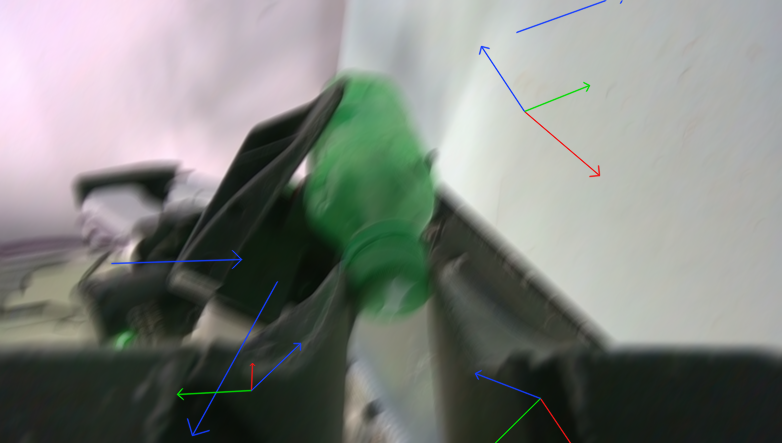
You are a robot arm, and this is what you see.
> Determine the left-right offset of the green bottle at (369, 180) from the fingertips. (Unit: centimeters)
1.0cm to the left.
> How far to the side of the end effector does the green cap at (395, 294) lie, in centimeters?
0.1cm to the right.
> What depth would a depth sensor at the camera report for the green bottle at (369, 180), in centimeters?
16.9cm.
